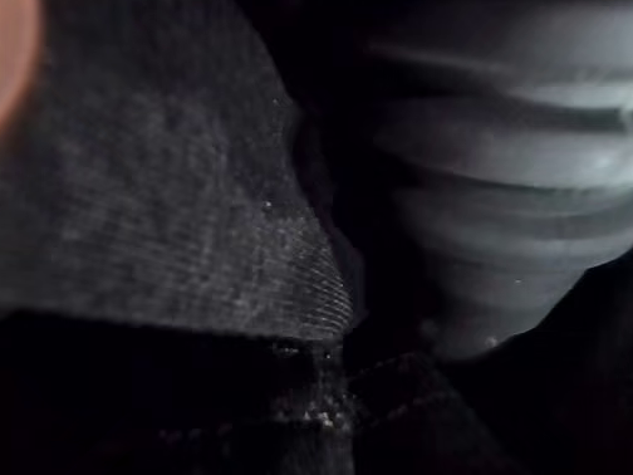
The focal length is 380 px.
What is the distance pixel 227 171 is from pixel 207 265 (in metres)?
0.02

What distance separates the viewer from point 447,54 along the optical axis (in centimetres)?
9.2

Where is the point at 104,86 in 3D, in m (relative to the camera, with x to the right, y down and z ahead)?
(-0.028, -0.020, 0.049)

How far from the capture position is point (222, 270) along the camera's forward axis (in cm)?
8.5

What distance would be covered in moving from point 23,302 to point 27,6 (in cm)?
4.3

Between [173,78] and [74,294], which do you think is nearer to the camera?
[74,294]

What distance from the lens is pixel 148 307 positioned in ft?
0.24

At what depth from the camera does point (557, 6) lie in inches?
3.41

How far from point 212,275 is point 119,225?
0.04m

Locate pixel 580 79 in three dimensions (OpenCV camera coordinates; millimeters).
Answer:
(63, -38, 94)

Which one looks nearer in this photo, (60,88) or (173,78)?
(60,88)

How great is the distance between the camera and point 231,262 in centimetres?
8.6

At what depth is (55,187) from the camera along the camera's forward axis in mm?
64

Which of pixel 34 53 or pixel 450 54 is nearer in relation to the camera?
pixel 34 53

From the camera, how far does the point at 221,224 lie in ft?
0.28

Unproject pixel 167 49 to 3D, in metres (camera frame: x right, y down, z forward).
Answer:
(-0.034, -0.042, 0.085)

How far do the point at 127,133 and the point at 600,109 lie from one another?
110 millimetres

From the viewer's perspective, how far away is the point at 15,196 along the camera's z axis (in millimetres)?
61

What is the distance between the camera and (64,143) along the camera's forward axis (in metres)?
0.07

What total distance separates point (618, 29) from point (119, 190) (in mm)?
108
